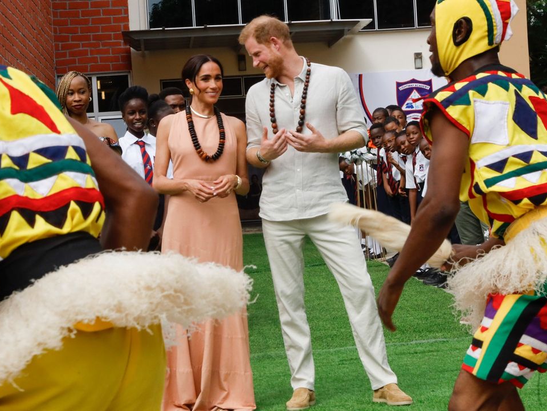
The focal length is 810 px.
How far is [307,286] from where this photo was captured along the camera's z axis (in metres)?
9.96

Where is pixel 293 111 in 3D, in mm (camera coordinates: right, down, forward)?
(128, -612, 5258)

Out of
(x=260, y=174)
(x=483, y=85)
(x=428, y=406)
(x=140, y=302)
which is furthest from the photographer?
(x=260, y=174)

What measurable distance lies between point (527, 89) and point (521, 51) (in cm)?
1477

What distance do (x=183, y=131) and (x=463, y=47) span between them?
2575 mm

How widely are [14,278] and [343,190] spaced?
11.9 feet

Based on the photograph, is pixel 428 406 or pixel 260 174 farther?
pixel 260 174

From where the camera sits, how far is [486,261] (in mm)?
2951

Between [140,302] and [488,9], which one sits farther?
[488,9]

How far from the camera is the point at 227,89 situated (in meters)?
17.1

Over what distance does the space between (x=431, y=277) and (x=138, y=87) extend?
171 inches

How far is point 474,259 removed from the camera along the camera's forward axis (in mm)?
3129

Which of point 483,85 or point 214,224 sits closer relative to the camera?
point 483,85

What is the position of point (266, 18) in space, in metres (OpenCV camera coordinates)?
(-0.05, -1.24, 5.37)

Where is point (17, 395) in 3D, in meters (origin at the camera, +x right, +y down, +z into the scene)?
(-0.57, 0.43, 1.79)

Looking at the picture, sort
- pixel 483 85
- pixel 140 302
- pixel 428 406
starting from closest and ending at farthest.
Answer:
pixel 140 302 → pixel 483 85 → pixel 428 406

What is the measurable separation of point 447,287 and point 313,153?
2164mm

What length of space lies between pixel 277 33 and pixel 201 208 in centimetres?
126

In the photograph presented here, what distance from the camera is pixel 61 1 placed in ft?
45.9

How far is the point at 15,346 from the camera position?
1.70m

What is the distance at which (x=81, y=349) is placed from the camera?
5.93 feet

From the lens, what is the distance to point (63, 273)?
1.77 m

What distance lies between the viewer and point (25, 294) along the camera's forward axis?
5.82 ft
